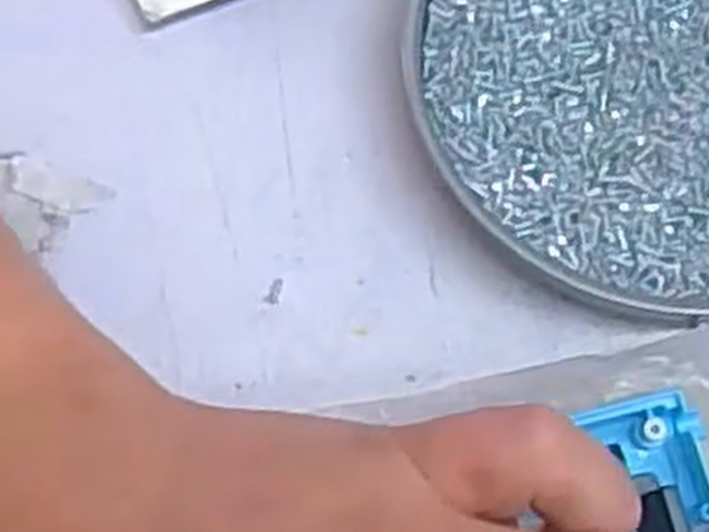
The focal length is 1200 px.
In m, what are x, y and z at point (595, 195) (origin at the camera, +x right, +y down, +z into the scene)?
(0.060, -0.018, 0.295)

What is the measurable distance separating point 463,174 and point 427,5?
46mm

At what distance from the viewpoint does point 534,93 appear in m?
0.305

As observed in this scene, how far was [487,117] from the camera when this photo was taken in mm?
304

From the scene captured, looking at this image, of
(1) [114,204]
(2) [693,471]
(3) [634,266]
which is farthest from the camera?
(1) [114,204]

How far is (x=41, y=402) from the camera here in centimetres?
20.7

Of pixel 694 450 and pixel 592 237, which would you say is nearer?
pixel 694 450

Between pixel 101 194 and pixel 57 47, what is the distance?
47 mm

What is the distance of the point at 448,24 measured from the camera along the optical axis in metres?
0.309

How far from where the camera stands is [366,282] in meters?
0.306

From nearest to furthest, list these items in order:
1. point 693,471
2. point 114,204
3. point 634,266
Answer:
point 693,471
point 634,266
point 114,204

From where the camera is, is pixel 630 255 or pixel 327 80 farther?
pixel 327 80

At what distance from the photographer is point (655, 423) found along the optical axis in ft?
0.814

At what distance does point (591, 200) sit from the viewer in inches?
11.61

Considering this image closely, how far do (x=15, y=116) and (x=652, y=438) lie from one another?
7.35 inches

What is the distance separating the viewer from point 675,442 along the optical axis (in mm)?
248

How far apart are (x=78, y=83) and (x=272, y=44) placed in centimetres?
5.3

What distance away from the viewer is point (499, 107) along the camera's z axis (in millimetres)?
305

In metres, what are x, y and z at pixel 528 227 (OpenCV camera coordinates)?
(0.043, -0.010, 0.292)

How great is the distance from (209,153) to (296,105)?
0.087 ft

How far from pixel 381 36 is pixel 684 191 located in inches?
3.64

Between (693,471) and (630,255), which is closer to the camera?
(693,471)

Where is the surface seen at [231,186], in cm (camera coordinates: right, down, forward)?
(-3.2, -2.1, 31.6)
